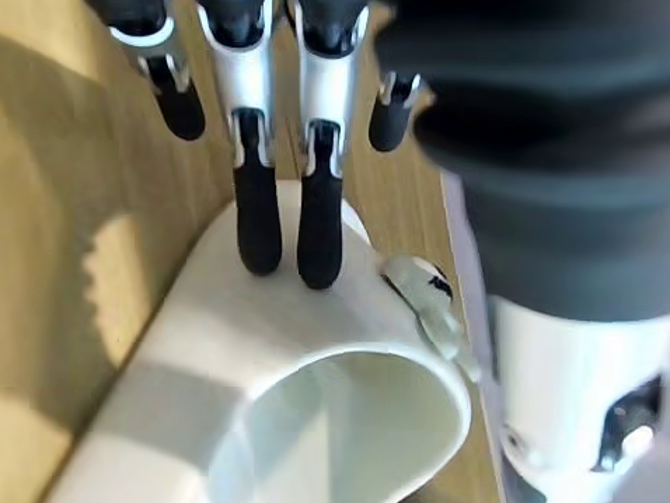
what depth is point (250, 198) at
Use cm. 12.1 cm
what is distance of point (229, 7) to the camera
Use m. 0.084 m
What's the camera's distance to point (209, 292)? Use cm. 15.1 cm
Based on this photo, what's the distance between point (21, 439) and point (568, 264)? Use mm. 147 mm
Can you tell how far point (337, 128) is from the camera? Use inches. 4.6 in
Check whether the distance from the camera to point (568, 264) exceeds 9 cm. no
